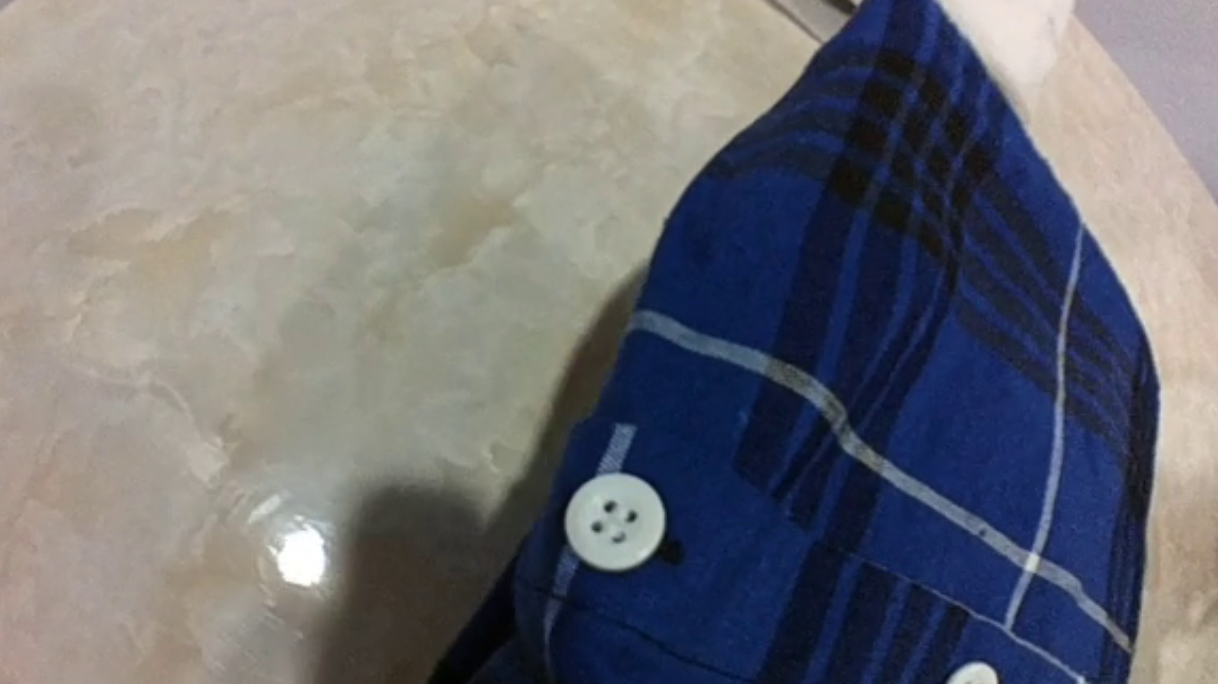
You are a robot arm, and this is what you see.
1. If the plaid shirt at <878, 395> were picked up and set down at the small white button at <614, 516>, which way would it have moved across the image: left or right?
Left
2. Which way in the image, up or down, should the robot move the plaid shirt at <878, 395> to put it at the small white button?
Down
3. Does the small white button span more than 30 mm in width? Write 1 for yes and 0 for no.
0
